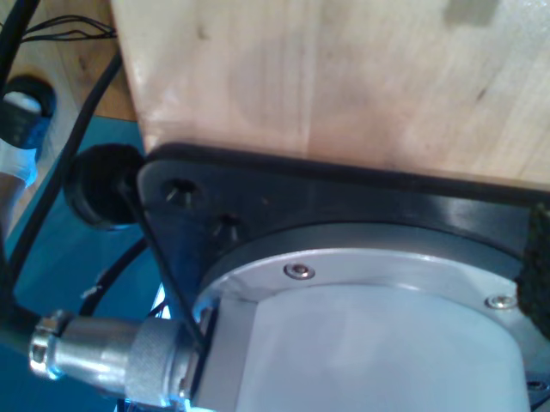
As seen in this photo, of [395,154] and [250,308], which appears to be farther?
[250,308]

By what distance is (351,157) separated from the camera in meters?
0.123

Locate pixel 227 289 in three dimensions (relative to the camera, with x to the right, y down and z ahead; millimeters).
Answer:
(-13, 24, 154)

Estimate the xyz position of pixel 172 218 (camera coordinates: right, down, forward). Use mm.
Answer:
(-28, 3, 146)

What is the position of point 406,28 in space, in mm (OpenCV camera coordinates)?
(24, -33, 96)

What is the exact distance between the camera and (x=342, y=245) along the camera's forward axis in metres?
0.130

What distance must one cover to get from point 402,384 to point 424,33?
0.249ft

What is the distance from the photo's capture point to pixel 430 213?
0.126m

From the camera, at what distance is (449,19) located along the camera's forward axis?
0.093 metres

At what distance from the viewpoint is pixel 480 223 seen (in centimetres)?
12.6

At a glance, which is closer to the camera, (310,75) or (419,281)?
(310,75)

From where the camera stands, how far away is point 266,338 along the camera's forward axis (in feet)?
0.454

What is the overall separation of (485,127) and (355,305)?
5.3 centimetres

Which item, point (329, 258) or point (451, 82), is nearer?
point (451, 82)

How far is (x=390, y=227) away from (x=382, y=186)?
0.51 inches

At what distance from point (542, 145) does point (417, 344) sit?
0.175ft

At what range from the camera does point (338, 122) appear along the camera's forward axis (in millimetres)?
115

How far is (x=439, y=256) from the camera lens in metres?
0.128

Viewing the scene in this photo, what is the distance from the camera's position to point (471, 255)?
128 mm

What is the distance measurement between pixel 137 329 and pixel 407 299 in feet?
0.262

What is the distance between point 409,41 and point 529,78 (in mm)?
24
